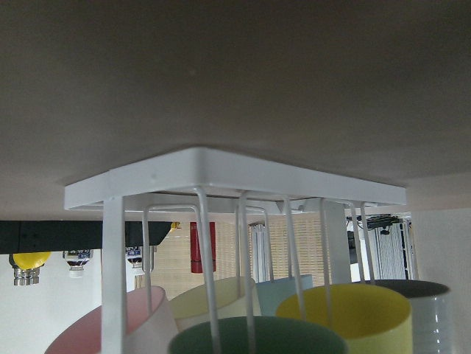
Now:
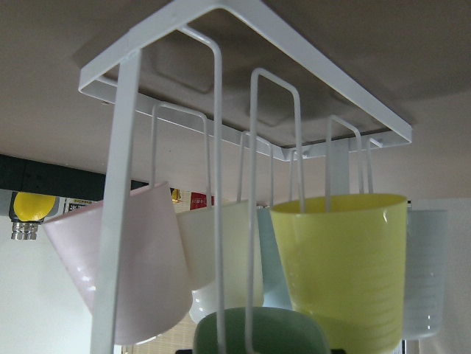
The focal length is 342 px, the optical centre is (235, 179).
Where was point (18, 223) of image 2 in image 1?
[19, 270]
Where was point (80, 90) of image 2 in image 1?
[67, 209]
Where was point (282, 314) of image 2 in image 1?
out of view
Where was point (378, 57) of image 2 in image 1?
[367, 166]
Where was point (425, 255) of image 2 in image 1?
[429, 344]
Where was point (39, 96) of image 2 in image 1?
[25, 198]
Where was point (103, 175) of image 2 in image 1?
[99, 222]
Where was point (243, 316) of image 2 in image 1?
out of view
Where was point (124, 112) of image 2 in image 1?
[113, 262]
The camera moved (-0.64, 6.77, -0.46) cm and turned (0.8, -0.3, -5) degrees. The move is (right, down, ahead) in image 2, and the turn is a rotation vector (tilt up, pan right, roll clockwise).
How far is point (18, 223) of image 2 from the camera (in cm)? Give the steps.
Same point in image 1: (19, 270)
Lens distortion: small
Corrected for the turn = (19, 270) rotated by (-0.8, 0.3, 5) degrees = (13, 256)
Parallax in y = 256 - 223 = 33 px
Pixels from centre = 256 - 179 = 77 px
Depth = (focal length × move down - pixels from centre × move ahead) / parallax = (342 × 6.77 - 77 × (-0.46)) / 33 = (2315.34 - (-35.42)) / 33 = 2350.76 / 33 = 71.2 cm
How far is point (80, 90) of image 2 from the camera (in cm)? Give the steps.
Same point in image 1: (67, 209)
Lens distortion: small
Corrected for the turn = (67, 209) rotated by (-0.8, 0.3, 5) degrees = (67, 199)
Parallax in y = 199 - 90 = 109 px
Pixels from centre = 199 - 179 = 20 px
Depth = (focal length × move down - pixels from centre × move ahead) / parallax = (342 × 6.77 - 20 × (-0.46)) / 109 = (2315.34 - (-9.2)) / 109 = 2324.54 / 109 = 21.3 cm
